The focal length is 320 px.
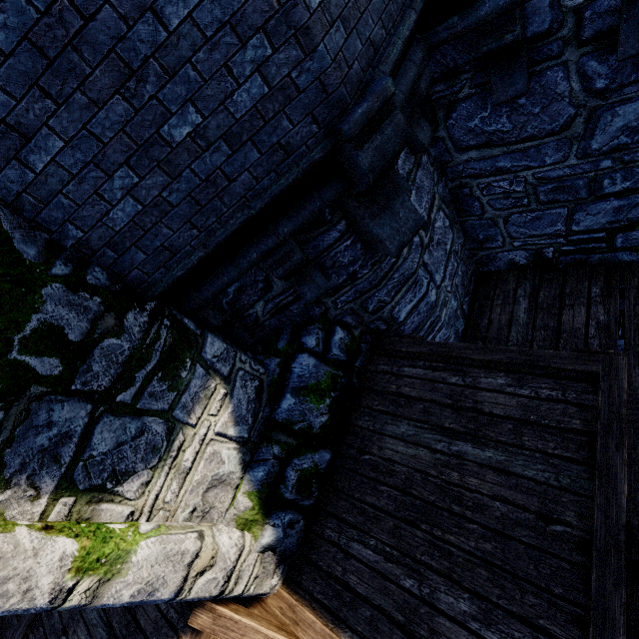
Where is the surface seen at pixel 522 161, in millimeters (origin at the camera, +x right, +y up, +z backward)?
(2626, 2045, -4129)

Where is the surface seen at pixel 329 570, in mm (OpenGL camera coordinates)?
(99, -2362, -3006)

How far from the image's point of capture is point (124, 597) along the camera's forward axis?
2.14 meters

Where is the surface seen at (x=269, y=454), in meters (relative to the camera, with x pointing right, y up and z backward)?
(-0.51, -1.36, -3.22)

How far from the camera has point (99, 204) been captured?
6.72 feet

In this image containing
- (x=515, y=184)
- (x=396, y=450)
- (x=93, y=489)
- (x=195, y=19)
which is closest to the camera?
(x=195, y=19)

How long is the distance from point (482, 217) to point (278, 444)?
4580 millimetres

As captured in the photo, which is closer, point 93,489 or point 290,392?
point 93,489

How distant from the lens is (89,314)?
7.07ft

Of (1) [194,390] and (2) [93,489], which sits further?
(1) [194,390]

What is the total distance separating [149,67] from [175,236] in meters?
0.97

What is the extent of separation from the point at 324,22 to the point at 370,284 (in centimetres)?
239

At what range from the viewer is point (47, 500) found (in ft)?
6.57

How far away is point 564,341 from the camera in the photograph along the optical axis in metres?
4.77

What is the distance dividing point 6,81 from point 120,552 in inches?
110

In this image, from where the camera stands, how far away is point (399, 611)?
257 centimetres

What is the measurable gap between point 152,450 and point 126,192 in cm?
188

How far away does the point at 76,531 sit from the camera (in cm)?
203

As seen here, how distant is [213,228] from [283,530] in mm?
2826

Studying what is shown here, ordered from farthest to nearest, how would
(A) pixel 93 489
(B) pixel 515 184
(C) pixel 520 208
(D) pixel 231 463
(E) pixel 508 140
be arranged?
(C) pixel 520 208 > (B) pixel 515 184 > (E) pixel 508 140 > (D) pixel 231 463 > (A) pixel 93 489

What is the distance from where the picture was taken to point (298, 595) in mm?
3041

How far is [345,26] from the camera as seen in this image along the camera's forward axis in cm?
204

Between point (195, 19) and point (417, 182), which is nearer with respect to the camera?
point (195, 19)
